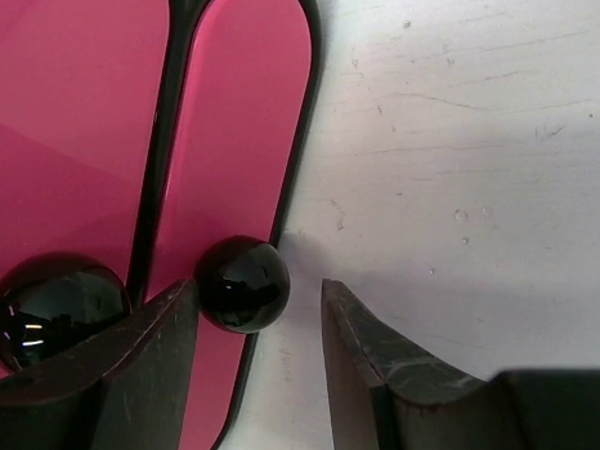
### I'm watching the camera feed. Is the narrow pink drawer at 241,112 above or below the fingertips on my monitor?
Above.

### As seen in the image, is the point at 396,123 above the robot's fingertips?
Yes.

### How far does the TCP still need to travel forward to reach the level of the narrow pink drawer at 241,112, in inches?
Around 1.7 inches.

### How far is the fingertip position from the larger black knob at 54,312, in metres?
Around 0.059 metres.

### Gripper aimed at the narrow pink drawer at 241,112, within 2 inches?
Yes.

